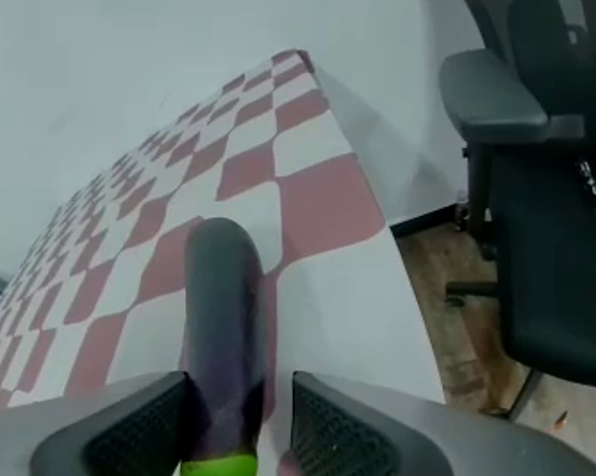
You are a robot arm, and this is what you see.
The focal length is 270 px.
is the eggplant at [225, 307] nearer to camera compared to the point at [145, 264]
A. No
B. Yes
B
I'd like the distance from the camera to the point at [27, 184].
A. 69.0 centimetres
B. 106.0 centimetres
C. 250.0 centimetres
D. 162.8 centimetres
A
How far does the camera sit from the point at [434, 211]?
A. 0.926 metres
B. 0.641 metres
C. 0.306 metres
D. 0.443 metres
A
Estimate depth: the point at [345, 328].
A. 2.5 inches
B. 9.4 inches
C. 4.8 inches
C
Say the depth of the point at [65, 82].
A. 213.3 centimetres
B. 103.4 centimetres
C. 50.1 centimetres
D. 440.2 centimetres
C
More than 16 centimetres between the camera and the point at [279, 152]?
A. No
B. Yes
B
